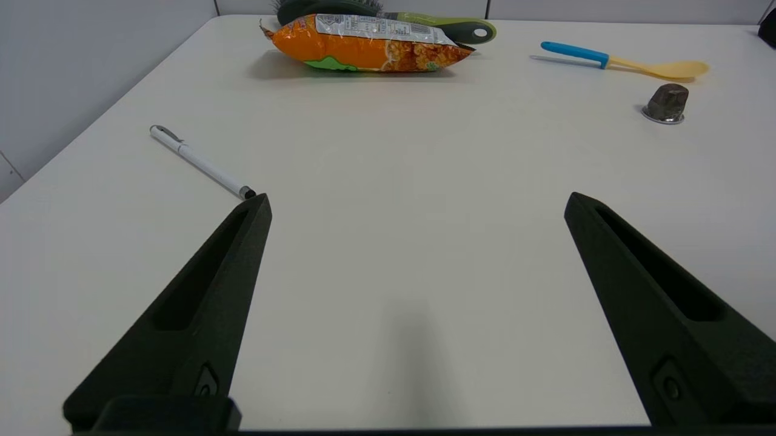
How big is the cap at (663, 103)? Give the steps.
Actual span ≈ 3.5 cm
Opposite edges: (660, 122), (668, 83)
Apparent span = √((668 - 660)² + (122 - 83)²) = 40 px
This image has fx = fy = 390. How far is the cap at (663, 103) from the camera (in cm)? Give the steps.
Distance from the camera = focal length · actual span / apparent span = 390 · 3.5 / 40 = 34.1 cm
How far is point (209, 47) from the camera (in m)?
0.50
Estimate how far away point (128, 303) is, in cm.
20.9
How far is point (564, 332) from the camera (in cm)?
19.9
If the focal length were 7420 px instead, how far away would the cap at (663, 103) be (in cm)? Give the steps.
Distance from the camera = focal length · actual span / apparent span = 7420 · 3.5 / 40 = 649.2 cm
